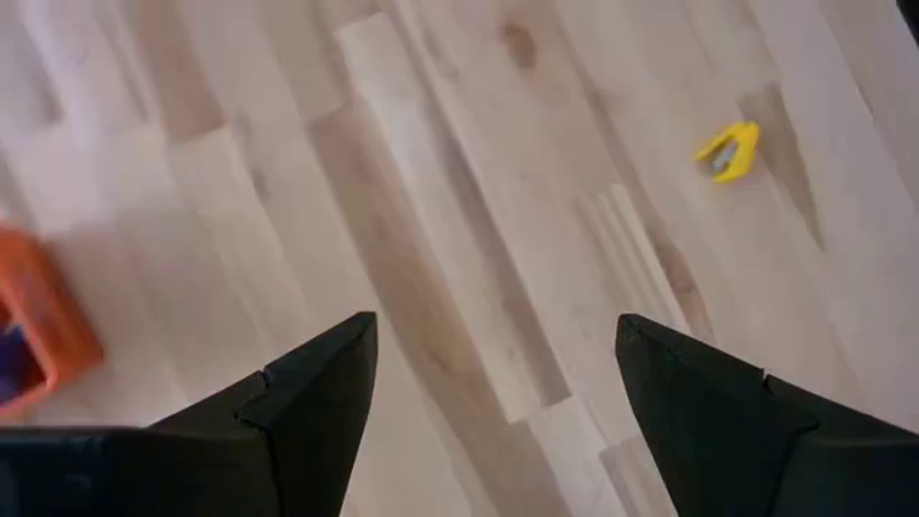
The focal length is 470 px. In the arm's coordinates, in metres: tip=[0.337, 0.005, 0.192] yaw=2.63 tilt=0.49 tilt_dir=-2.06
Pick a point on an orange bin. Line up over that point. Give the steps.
Orange bin: pixel (39, 310)
Going straight down, the gripper lands at: (484, 335)
Offset right in the image ≈ -0.238 m
Offset up in the image ≈ 0.014 m
Image right, in the arm's axes = (cos(yaw), sin(yaw)) = (cos(2.63), sin(2.63)) = (-0.872, 0.490)
Image up, in the arm's axes = (-sin(yaw), cos(yaw)) = (-0.490, -0.872)
Move = offset right · image right + offset up · image up = -0.238 · (-0.872, 0.490) + 0.014 · (-0.490, -0.872) = (0.201, -0.129) m
Target = tip + move = (0.337, 0.005) + (0.201, -0.129) = (0.538, -0.124) m
Length of the move = √(0.201² + (-0.129)²) = 0.239 m
Lined up before moving (within 0.02 m)? 0.239 ≥ 0.02, so no
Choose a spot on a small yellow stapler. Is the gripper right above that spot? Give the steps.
Small yellow stapler: pixel (728, 151)
Going straight down, the gripper lands at: (484, 335)
Offset right in the image ≈ 0.159 m
Offset up in the image ≈ 0.116 m
Image right, in the arm's axes = (cos(yaw), sin(yaw)) = (cos(2.63), sin(2.63)) = (-0.872, 0.490)
Image up, in the arm's axes = (-sin(yaw), cos(yaw)) = (-0.490, -0.872)
Move = offset right · image right + offset up · image up = 0.159 · (-0.872, 0.490) + 0.116 · (-0.490, -0.872) = (-0.195, -0.023) m
Target = tip + move = (0.337, 0.005) + (-0.195, -0.023) = (0.142, -0.018) m
Length of the move = √((-0.195)² + (-0.023)²) = 0.196 m
Lined up (within 0.02 m)? 0.196 ≥ 0.02, so no
